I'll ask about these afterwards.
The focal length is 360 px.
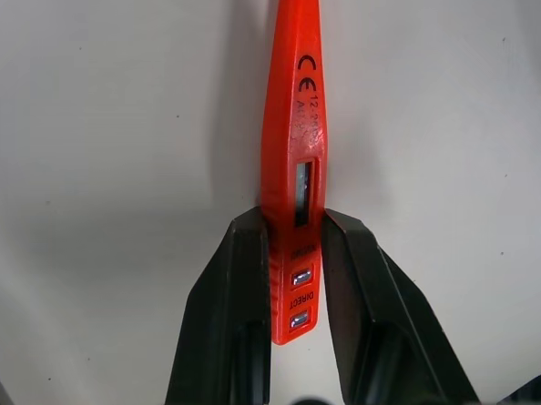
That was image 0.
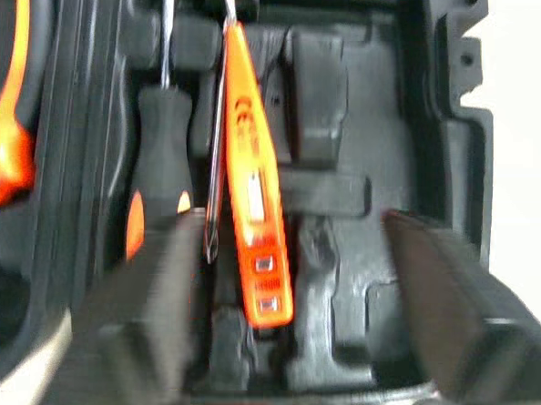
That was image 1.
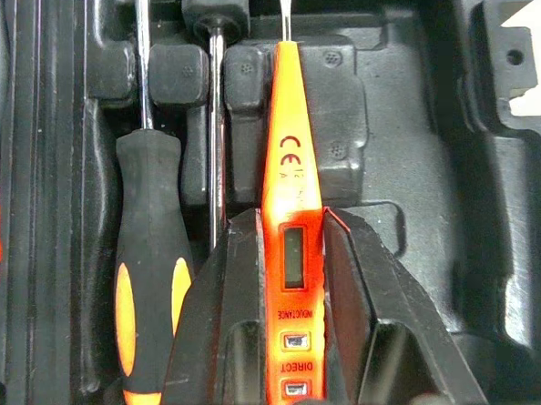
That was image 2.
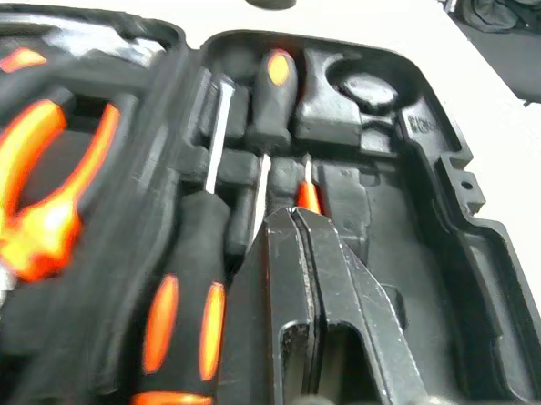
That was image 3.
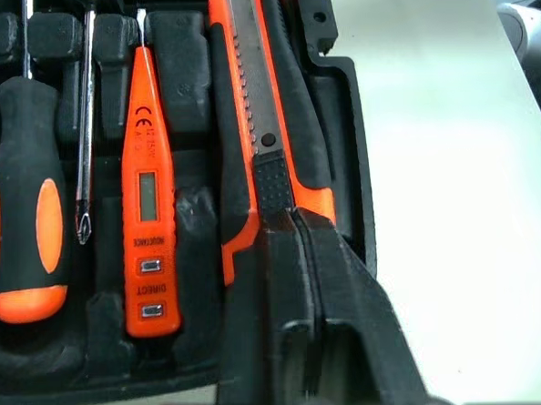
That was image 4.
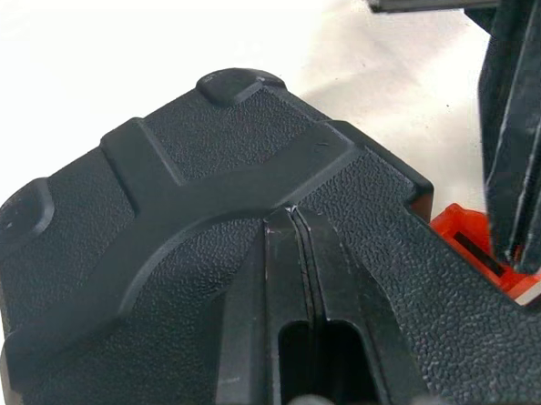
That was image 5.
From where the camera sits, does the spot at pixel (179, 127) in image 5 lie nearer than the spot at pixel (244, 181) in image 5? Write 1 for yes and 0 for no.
0
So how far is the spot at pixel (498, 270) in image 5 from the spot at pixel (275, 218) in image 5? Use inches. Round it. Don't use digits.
Three inches
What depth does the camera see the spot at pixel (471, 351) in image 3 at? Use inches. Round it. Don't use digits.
Five inches
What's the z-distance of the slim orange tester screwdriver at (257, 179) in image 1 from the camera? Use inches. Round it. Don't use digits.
Five inches
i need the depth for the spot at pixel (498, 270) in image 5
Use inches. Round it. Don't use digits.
Four inches
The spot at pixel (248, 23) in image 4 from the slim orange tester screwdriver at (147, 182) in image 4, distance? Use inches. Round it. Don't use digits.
Three inches
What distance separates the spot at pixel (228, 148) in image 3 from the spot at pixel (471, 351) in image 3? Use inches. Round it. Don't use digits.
Five inches
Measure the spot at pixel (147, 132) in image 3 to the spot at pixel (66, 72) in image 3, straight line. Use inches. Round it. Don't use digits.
Two inches
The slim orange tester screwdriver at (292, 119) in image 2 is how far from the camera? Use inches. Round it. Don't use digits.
Four inches
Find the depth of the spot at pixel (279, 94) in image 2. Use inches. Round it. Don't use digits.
Four inches
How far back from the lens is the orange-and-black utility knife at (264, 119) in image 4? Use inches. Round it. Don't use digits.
Five inches
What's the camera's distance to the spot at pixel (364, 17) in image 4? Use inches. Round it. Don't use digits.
Six inches
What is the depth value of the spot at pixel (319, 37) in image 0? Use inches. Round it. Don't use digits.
Three inches
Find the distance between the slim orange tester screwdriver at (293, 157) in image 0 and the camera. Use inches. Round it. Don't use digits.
Three inches
